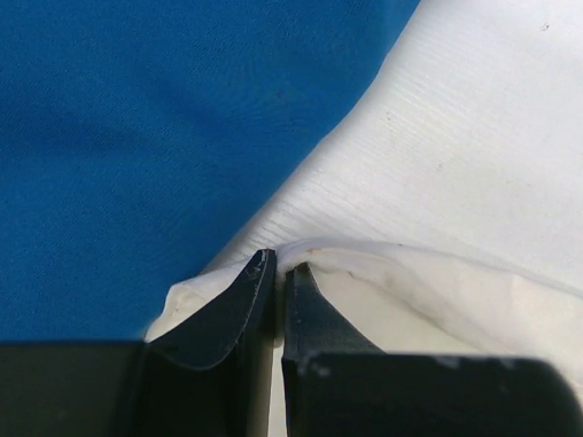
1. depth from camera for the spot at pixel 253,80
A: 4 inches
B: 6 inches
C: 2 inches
B
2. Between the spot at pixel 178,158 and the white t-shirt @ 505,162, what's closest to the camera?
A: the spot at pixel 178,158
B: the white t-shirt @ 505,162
A
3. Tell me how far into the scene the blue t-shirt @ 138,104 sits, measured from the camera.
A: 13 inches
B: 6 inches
B
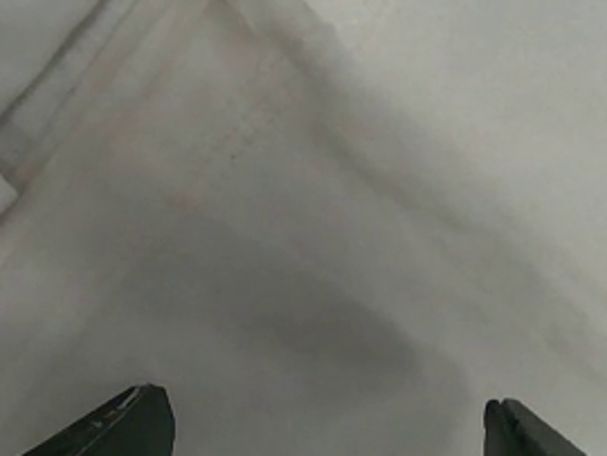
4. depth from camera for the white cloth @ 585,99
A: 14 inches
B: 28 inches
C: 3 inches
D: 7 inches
D
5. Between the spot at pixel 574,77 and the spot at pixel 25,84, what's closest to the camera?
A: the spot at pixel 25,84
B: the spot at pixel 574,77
A
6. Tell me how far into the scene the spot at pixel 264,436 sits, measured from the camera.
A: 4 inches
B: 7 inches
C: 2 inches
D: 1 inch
B
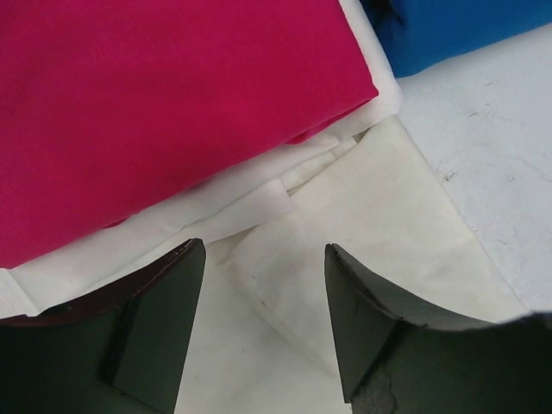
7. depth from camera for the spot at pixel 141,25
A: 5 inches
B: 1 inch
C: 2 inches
A
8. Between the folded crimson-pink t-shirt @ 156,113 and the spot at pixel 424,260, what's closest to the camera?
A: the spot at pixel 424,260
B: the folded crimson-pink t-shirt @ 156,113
B
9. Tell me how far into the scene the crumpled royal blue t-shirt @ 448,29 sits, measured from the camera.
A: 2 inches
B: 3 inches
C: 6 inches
C
